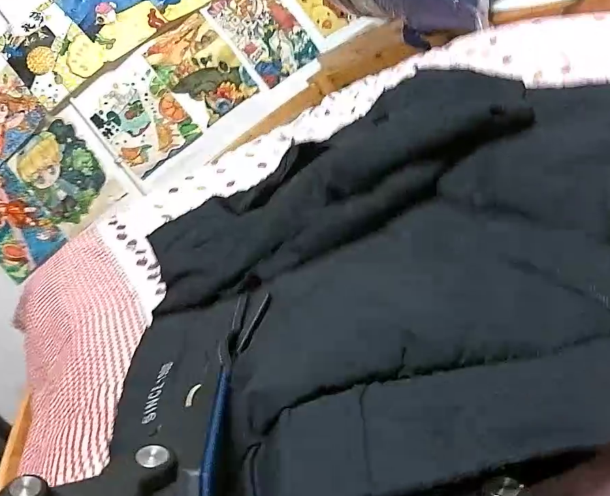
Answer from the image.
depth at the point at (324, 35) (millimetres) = 1432
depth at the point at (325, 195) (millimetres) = 371
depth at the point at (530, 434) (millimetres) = 80
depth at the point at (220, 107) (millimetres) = 1334
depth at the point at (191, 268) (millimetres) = 432
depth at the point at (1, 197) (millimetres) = 1102
